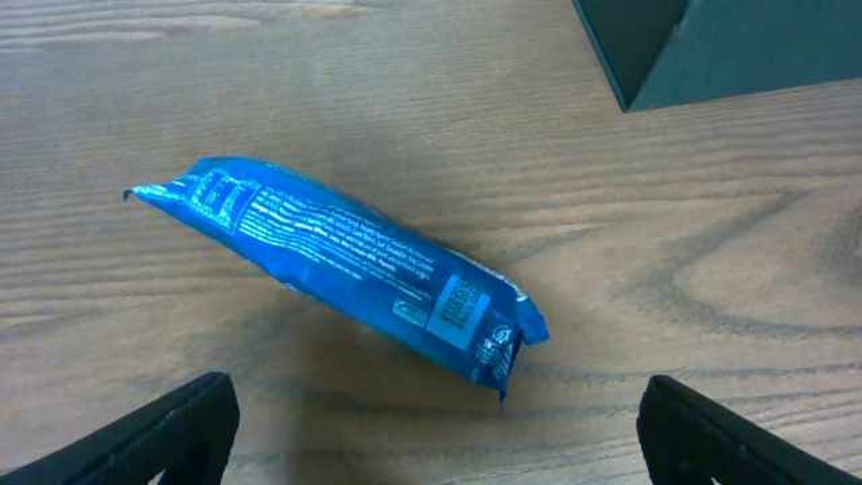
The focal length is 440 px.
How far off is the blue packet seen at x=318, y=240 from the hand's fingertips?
The fingertips are 0.099 meters from the blue packet seen at x=318, y=240.
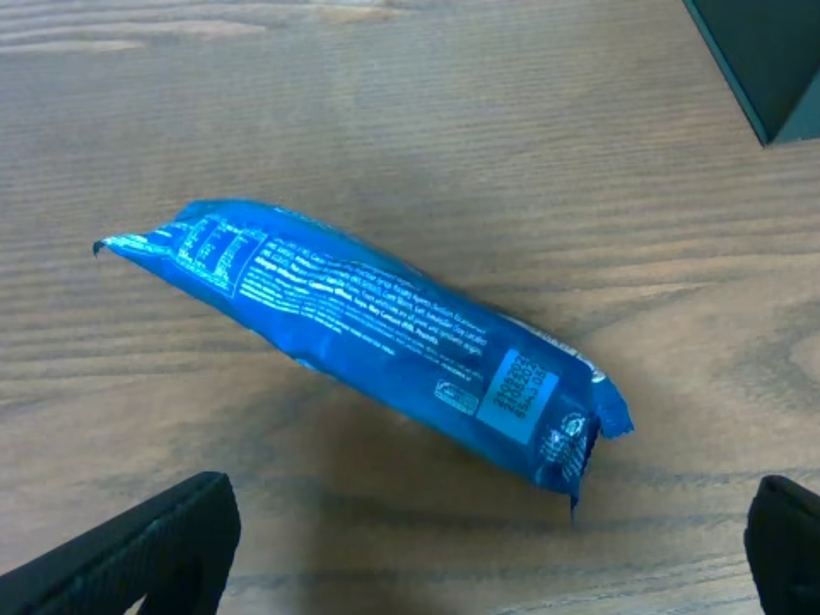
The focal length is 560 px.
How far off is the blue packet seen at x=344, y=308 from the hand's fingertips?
The fingertips are 0.098 meters from the blue packet seen at x=344, y=308.
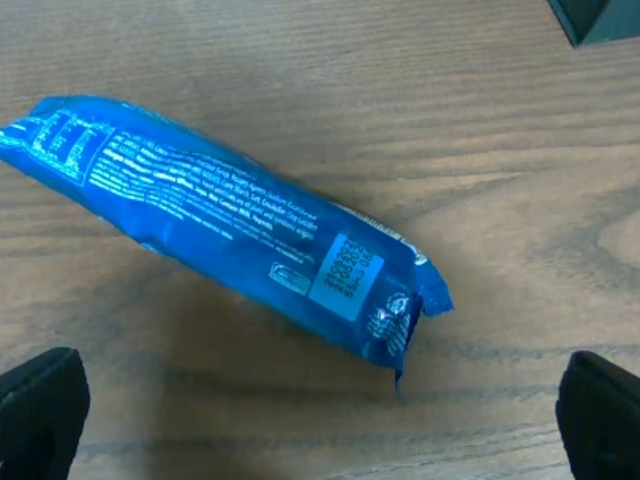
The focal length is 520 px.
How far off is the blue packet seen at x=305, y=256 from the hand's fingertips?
The fingertips are 0.072 meters from the blue packet seen at x=305, y=256.
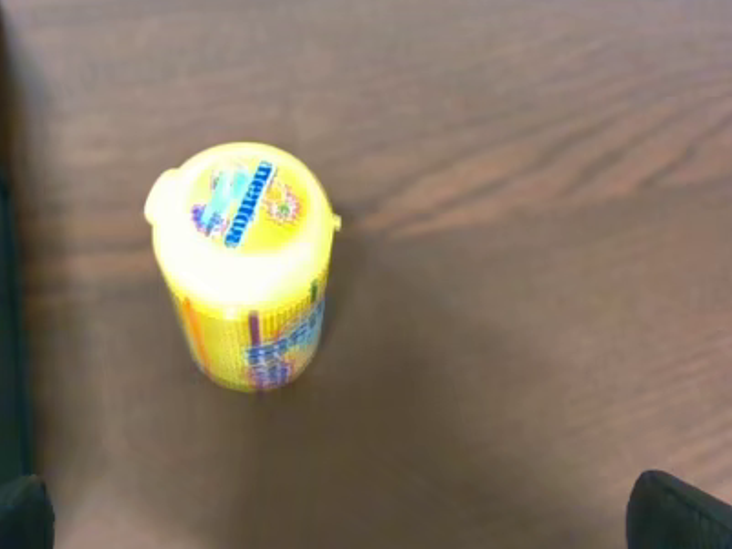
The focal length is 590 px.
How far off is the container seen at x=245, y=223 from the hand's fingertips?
The fingertips are 0.104 meters from the container seen at x=245, y=223.
